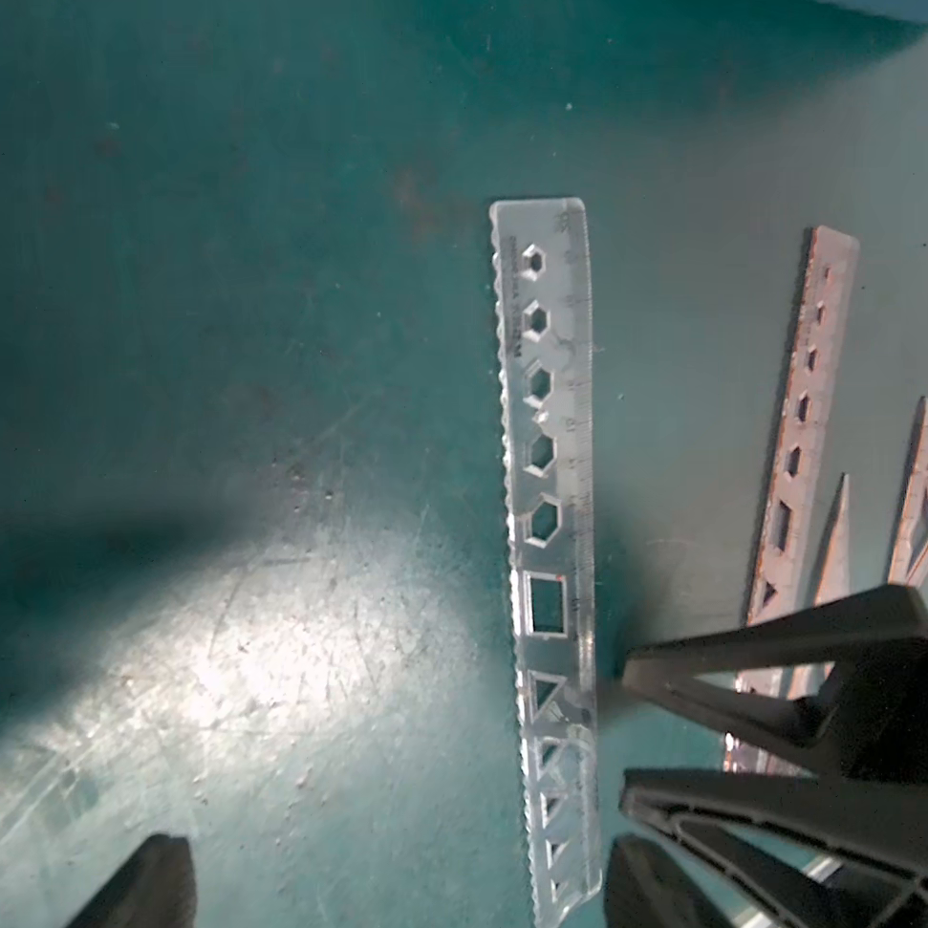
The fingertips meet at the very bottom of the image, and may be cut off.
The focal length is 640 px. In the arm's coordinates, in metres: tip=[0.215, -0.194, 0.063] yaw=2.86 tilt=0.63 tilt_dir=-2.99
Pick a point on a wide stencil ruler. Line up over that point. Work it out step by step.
Wide stencil ruler: pixel (542, 238)
Spot straight below the gripper: (265, 715)
Error right in the image ≈ 0.075 m
Error up in the image ≈ 0.098 m
Image right, in the arm's axes = (cos(yaw), sin(yaw)) = (cos(2.86), sin(2.86)) = (-0.961, 0.278)
Image up, in the arm's axes = (-sin(yaw), cos(yaw)) = (-0.278, -0.961)
Move = error right × image right + error up × image up = 0.075 × (-0.961, 0.278) + 0.098 × (-0.278, -0.961) = (-0.099, -0.073) m
Target = tip + move = (0.215, -0.194) + (-0.099, -0.073) = (0.116, -0.267) m
Length of the move = √((-0.099)² + (-0.073)²) = 0.123 m
Lined up already (within 0.02 m)? 0.123 ≥ 0.02, so no
